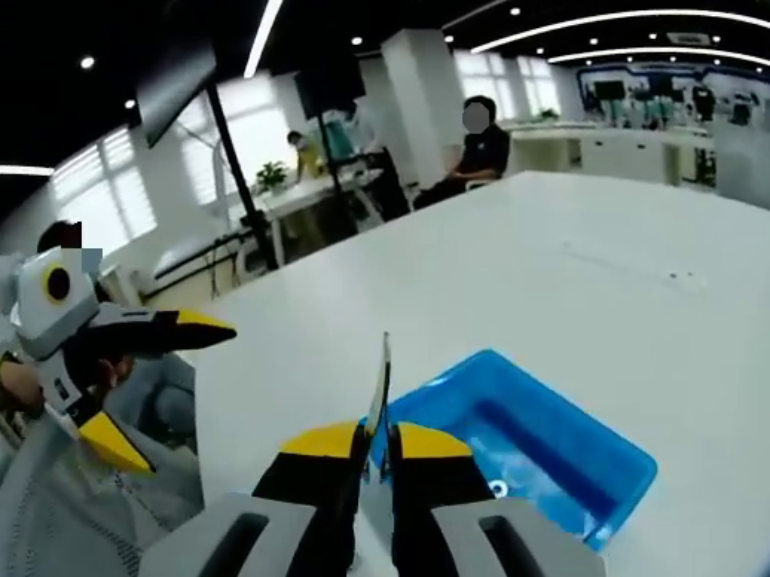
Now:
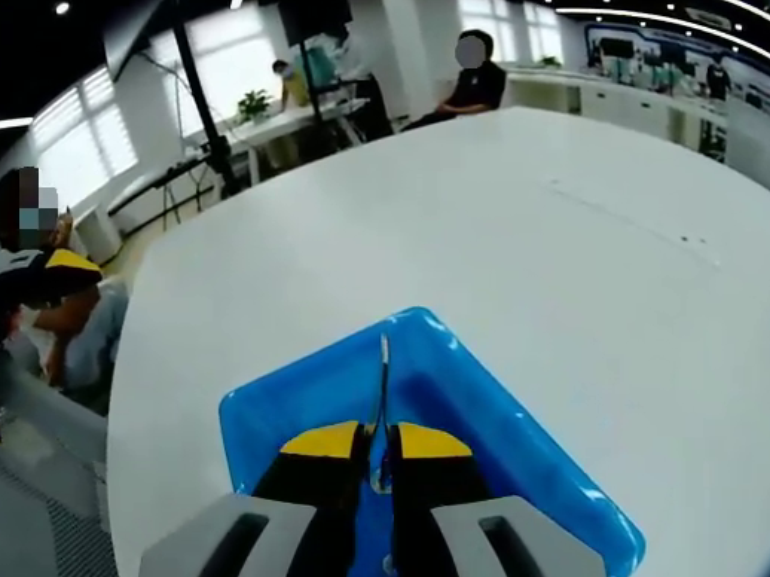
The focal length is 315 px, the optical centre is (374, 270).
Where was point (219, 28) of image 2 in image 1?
[234, 97]
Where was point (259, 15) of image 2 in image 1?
[271, 85]
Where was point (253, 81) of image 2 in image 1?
[270, 151]
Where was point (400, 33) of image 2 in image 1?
[406, 100]
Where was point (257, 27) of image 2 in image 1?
[270, 97]
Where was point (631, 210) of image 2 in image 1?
[627, 259]
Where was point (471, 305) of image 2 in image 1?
[509, 349]
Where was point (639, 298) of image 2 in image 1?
[634, 328]
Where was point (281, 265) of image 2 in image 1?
[347, 329]
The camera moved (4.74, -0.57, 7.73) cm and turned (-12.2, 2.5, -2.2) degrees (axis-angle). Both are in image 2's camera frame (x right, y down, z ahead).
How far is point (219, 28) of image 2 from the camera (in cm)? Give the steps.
In image 1: (234, 97)
Lens distortion: too large to triangulate
Estimated depth: about 265.5 cm
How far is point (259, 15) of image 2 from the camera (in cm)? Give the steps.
In image 1: (271, 85)
Lens distortion: too large to triangulate
Estimated depth: about 277.2 cm
